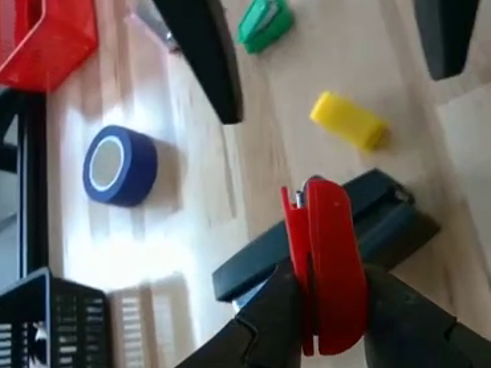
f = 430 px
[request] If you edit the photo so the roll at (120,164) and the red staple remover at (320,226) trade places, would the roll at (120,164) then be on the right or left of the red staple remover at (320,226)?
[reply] Right
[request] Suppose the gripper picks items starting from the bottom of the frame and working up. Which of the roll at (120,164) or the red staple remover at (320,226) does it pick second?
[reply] The roll
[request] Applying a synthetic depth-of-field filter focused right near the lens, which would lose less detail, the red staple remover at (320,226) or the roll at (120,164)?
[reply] The red staple remover
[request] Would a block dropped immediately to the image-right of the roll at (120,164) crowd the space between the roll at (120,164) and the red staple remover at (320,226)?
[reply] Yes
